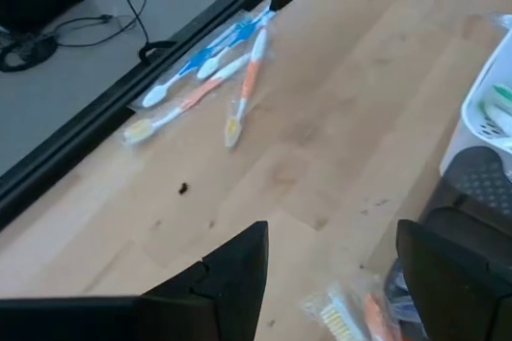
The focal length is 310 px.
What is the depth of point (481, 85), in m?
0.256
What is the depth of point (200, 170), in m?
0.311
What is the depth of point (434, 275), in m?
0.081
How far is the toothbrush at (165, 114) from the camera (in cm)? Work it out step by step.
Physical size ≈ 15.5 cm
Opposite edges: (124, 140), (241, 68)
Size in pixels = √((241 − 124)² + (140 − 68)²) = 137 px
Distance from the camera = focal length × physical size ÷ size in pixels = 310 × 15.5 ÷ 137 = 35.1 cm
